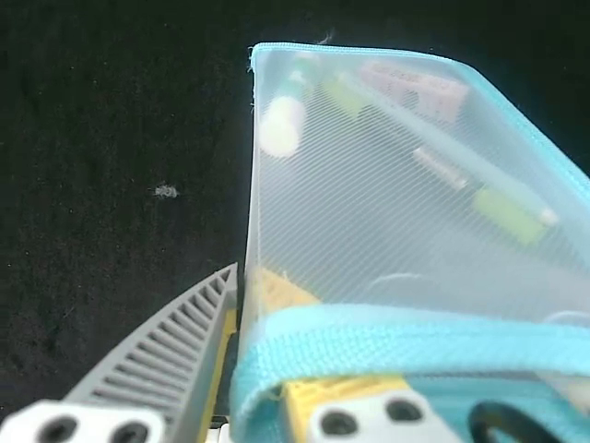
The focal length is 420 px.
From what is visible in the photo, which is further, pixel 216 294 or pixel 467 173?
pixel 467 173

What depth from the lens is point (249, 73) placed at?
0.849ft

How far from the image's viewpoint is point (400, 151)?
24.2 centimetres

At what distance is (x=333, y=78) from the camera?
245 millimetres

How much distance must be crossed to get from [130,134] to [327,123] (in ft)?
0.398

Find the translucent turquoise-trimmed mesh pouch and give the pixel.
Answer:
(387, 185)

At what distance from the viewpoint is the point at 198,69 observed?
0.258 metres

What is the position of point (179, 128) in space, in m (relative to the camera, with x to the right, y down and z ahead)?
(-0.065, -0.054, 0.260)

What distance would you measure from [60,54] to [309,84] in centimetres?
15.2

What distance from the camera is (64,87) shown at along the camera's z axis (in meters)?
0.256

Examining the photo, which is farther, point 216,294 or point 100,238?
point 100,238

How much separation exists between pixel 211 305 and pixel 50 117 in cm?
20.4

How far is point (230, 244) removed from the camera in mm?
266

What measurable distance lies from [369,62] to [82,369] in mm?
261

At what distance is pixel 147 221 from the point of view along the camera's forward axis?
0.866 ft

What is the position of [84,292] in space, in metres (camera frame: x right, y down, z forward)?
(-0.126, 0.048, 0.266)

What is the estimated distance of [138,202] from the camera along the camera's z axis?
26.3cm
